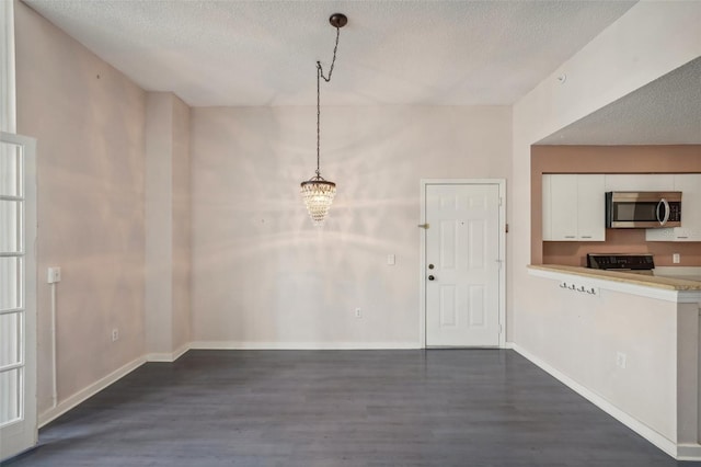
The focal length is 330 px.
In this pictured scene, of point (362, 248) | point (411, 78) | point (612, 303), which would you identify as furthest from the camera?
point (362, 248)

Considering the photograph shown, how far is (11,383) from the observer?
2.15 metres

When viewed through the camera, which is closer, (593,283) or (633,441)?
(633,441)

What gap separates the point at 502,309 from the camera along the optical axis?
411 cm

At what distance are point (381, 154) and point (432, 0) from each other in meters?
1.97

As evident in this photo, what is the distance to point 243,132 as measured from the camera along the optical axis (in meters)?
4.16

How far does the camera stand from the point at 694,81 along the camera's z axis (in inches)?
86.0

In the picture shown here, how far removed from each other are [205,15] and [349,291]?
3071 millimetres

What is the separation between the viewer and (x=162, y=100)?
3785mm

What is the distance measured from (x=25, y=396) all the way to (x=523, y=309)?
4538mm

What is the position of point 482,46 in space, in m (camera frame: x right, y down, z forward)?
(1.12, -1.58, 2.80)

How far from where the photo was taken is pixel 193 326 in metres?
4.14

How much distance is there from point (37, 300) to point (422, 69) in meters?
3.73

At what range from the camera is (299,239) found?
13.6 ft

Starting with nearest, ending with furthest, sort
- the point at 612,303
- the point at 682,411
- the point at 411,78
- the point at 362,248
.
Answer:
the point at 682,411, the point at 612,303, the point at 411,78, the point at 362,248

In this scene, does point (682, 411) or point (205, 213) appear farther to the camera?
point (205, 213)

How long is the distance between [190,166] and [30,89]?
5.95ft

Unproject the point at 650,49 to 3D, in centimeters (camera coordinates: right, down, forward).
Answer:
(199, -122, 219)

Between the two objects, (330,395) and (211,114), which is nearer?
(330,395)

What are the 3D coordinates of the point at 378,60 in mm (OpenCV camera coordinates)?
(258, -1591, 3045)

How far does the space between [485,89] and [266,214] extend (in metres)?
2.94

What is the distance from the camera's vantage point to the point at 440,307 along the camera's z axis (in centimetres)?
412

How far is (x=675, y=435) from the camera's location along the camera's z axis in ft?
7.03
